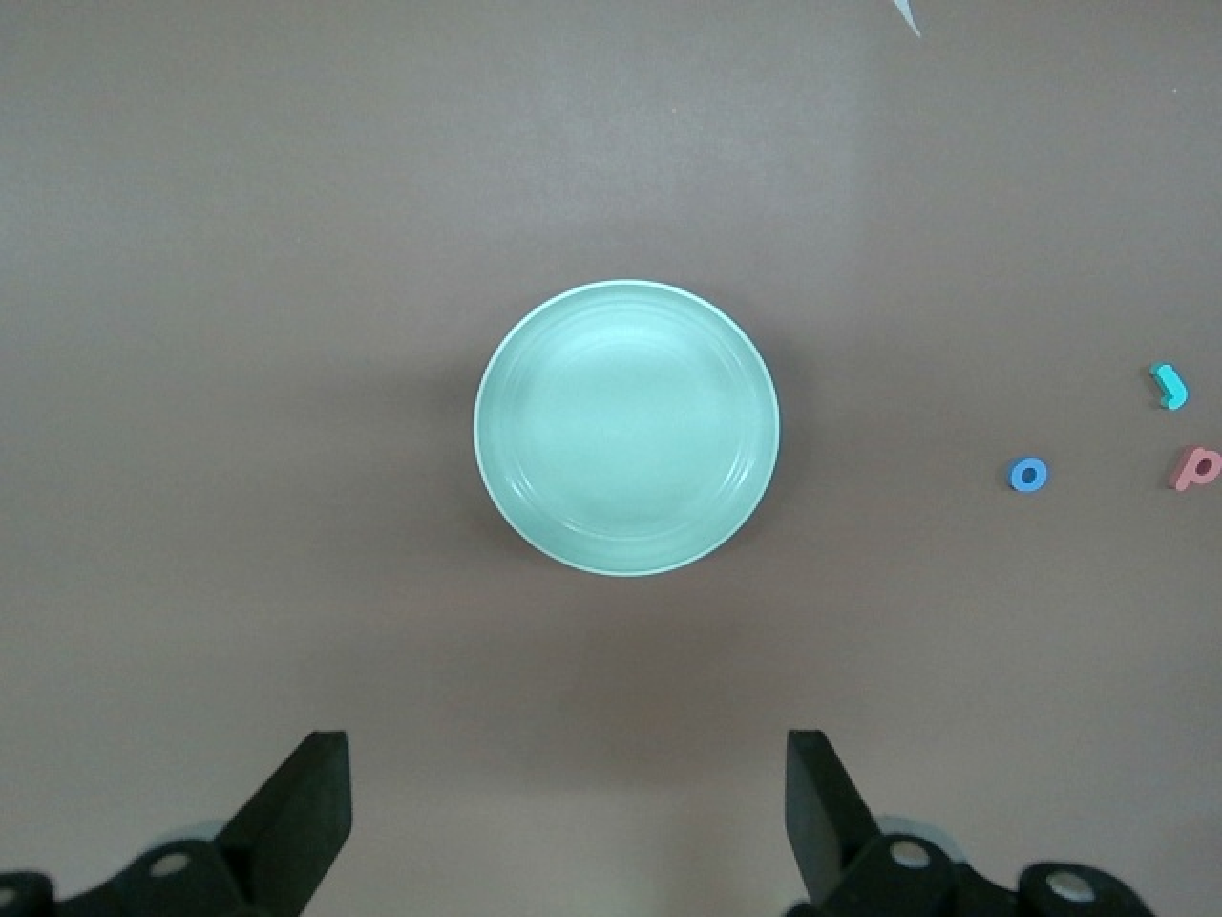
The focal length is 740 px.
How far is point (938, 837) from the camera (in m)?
0.605
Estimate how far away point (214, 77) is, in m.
0.446
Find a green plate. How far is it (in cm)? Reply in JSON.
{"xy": [631, 419], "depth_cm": 50.3}
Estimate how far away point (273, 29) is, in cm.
43.9
